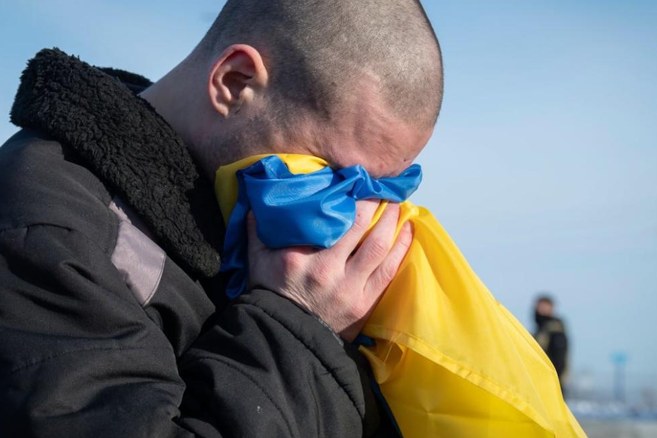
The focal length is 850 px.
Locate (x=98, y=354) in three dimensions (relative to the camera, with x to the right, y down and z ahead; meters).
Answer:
(-0.38, 0.22, 1.37)

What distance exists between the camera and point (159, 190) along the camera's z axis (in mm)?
1664

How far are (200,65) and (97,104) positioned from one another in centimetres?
32

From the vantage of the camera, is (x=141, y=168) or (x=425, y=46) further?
(x=425, y=46)

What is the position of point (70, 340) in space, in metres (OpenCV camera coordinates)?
(-0.42, 0.20, 1.37)

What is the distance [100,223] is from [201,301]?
27 cm

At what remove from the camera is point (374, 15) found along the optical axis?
76.6 inches

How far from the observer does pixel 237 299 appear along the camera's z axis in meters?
1.66

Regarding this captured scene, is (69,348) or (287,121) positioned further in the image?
(287,121)

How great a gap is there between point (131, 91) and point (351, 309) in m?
0.67

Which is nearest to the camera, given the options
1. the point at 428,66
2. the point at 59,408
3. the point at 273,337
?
the point at 59,408

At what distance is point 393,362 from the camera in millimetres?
1785

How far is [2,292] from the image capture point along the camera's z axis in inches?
54.3

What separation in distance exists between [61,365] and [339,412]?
1.78 ft

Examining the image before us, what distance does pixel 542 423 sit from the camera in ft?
5.62

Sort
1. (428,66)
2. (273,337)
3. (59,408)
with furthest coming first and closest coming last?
1. (428,66)
2. (273,337)
3. (59,408)

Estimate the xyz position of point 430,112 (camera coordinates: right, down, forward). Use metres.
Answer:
(0.24, -0.25, 1.98)

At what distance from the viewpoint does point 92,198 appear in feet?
5.17

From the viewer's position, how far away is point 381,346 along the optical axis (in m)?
1.79

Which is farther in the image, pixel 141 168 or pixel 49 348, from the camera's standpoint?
pixel 141 168

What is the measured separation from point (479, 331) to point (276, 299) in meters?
0.45

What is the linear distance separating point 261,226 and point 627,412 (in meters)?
20.6

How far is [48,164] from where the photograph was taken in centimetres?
159
